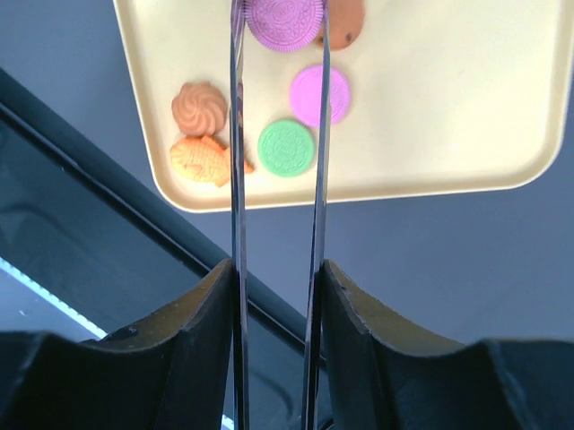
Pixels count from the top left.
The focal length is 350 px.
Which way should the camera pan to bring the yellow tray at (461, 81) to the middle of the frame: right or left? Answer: right
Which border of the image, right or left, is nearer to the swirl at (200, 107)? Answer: left
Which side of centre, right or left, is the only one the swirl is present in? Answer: left
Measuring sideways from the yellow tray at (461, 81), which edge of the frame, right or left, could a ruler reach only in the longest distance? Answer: left
